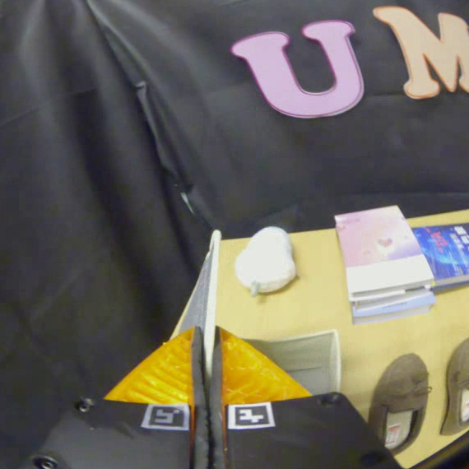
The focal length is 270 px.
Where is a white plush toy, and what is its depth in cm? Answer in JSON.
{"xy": [266, 261], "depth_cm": 55.6}
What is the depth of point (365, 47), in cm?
44.7
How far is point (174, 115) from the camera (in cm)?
75.6
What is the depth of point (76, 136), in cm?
52.5
